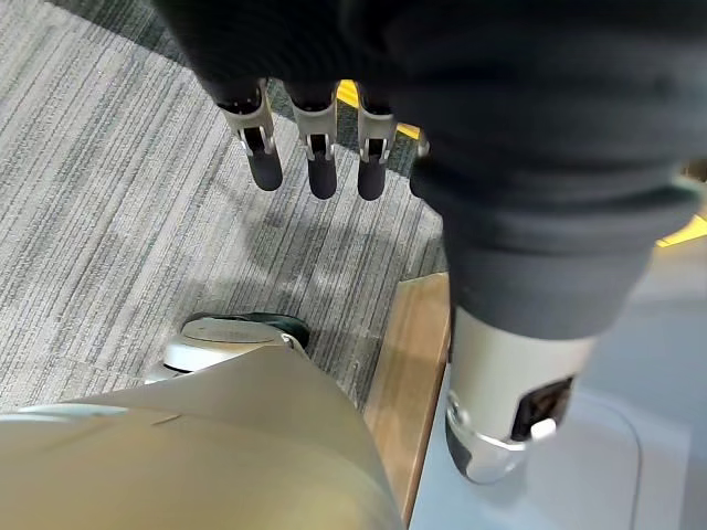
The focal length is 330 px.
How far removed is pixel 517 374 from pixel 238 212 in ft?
1.73

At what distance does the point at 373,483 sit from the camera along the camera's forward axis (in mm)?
141

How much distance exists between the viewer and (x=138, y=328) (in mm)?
480

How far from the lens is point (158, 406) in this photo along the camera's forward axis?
0.14 m

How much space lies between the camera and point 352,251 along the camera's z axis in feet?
1.80

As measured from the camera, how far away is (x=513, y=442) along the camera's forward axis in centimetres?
9.2

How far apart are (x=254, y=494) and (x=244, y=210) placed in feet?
1.59

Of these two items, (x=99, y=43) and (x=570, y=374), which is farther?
(x=99, y=43)

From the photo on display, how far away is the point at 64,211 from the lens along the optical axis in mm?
483

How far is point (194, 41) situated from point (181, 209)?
51.5 cm

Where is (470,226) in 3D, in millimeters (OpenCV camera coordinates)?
(20, -9, 61)

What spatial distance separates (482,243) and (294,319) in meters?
0.47

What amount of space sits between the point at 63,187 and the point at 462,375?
0.63 meters

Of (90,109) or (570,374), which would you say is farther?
(90,109)

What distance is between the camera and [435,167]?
62mm

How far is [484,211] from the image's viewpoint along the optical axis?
58mm

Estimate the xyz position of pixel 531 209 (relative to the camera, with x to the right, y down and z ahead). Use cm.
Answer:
(2.7, -1.1, 5.3)

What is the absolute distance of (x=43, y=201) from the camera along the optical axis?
0.48 m

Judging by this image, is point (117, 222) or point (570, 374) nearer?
point (570, 374)

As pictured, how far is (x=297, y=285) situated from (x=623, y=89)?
1.653 feet

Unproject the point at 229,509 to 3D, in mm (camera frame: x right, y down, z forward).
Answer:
(-39, 69, 98)
